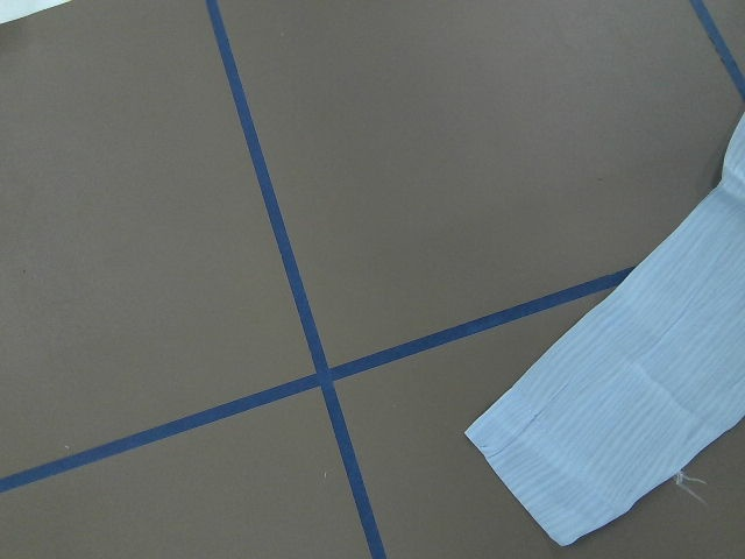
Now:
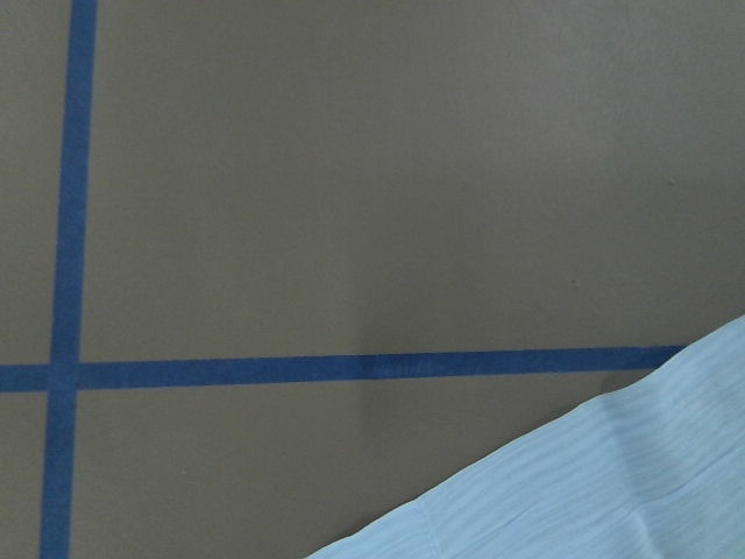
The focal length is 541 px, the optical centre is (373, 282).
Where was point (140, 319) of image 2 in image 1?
[349, 340]
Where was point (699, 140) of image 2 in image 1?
[607, 151]
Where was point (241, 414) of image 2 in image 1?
[411, 370]
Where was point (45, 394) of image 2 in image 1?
[319, 387]
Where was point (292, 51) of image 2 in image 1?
[375, 188]
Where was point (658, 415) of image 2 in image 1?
[630, 307]
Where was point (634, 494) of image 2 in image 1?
[631, 353]
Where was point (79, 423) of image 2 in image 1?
[339, 395]
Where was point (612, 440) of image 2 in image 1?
[609, 328]
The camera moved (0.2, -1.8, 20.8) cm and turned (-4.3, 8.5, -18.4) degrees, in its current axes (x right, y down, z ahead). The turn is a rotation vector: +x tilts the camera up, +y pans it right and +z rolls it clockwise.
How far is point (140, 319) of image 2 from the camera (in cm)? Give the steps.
Match in image 1: (349, 340)
Lens distortion: small
Without the rotation = (349, 340) rotated by (4.3, -8.5, 18.4) degrees = (258, 277)
Parallax in x = 258 - 140 = 118 px
Pixels from centre = 258 - 373 = -115 px
Depth = (focal length * move right - pixels from centre * move ahead) / parallax = (541 * 0.2 - (-115) * 20.8) / 118 = (108.2 - (-2392)) / 118 = 2500.2 / 118 = 21.2 cm
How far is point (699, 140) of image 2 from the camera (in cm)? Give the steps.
Match in image 1: (607, 151)
Lens distortion: small
Without the rotation = (607, 151) rotated by (4.3, -8.5, 18.4) degrees = (555, 182)
Parallax in x = 555 - 699 = -144 px
Pixels from centre = 555 - 373 = 182 px
Depth = (focal length * move right - pixels from centre * move ahead) / parallax = (541 * 0.2 - 182 * 20.8) / (-144) = (108.2 - 3785.6) / (-144) = -3677.4 / (-144) = 25.5 cm
